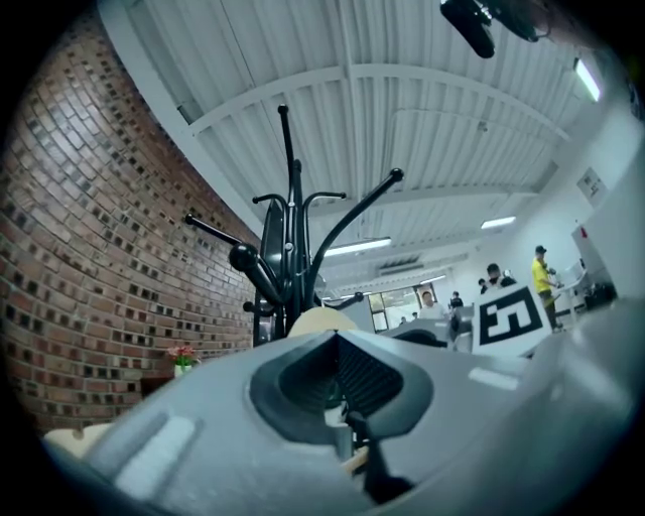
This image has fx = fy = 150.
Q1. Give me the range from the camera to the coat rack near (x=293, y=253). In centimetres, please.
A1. 21.7 centimeters

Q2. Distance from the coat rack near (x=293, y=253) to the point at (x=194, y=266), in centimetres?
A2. 101.4 centimeters

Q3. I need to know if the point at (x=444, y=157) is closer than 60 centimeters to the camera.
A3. no

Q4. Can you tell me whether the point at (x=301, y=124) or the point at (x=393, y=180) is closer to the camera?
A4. the point at (x=393, y=180)

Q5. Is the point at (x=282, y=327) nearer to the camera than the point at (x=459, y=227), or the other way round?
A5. the point at (x=282, y=327)

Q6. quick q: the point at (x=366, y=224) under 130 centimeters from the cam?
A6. no

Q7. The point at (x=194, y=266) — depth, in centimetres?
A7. 80.1 centimeters

